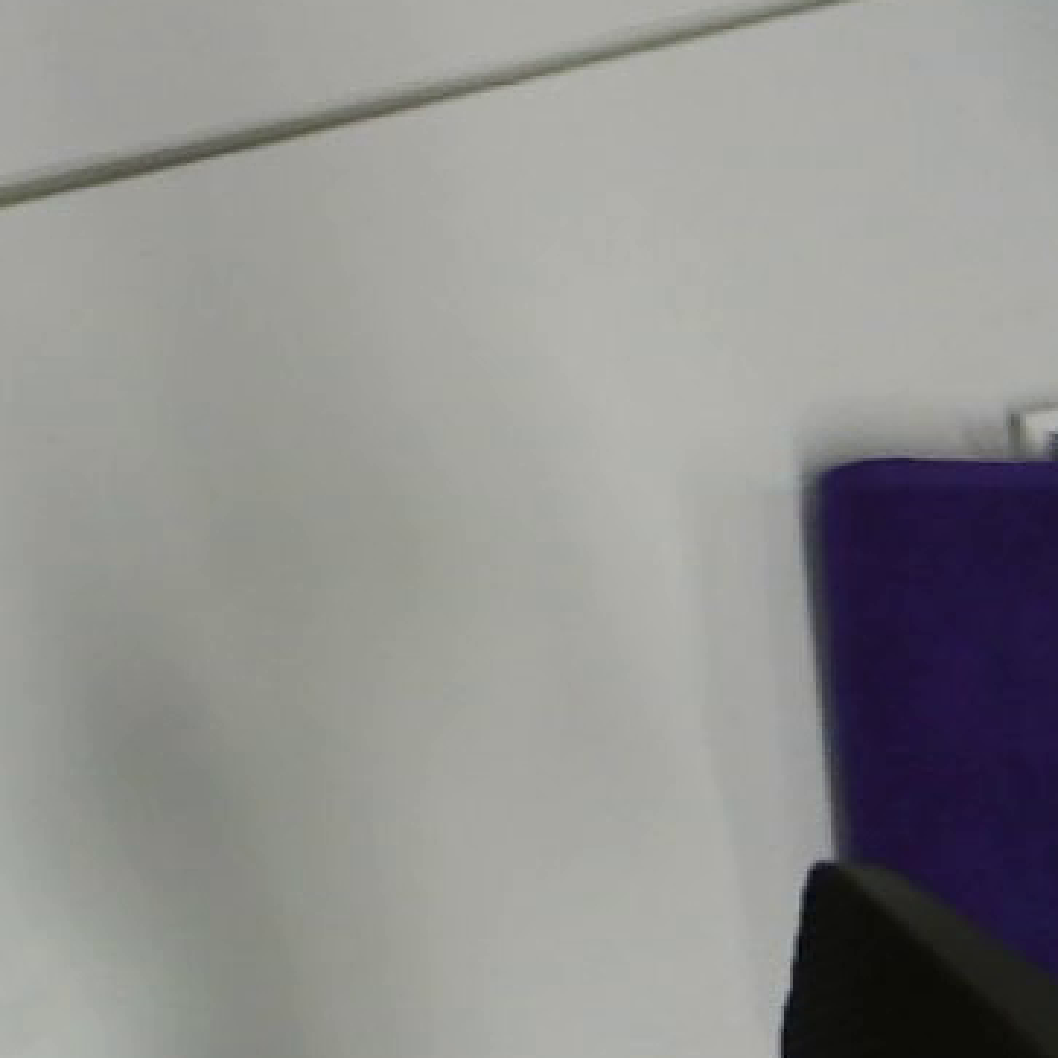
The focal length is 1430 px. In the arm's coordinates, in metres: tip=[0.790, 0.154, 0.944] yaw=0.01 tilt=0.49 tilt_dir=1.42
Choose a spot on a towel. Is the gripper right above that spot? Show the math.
Towel: pixel (1050, 718)
Spot straight below the gripper: (237, 833)
Error right in the picture ≈ 0.200 m
Error up in the picture ≈ 0.032 m
Picture right, in the arm's axes = (cos(yaw), sin(yaw)) = (cos(0.01), sin(0.01)) = (1.000, 0.010)
Picture up, in the arm's axes = (-sin(yaw), cos(yaw)) = (-0.010, 1.000)
Move = error right × picture right + error up × picture up = 0.200 × (1.000, 0.010) + 0.032 × (-0.010, 1.000) = (0.200, 0.034) m
Goal = tip + move = (0.790, 0.154) + (0.200, 0.034) = (0.990, 0.188) m
Length of the move = √(0.200² + 0.034²) = 0.203 m
Lined up (within 0.02 m)? 0.203 ≥ 0.02, so no
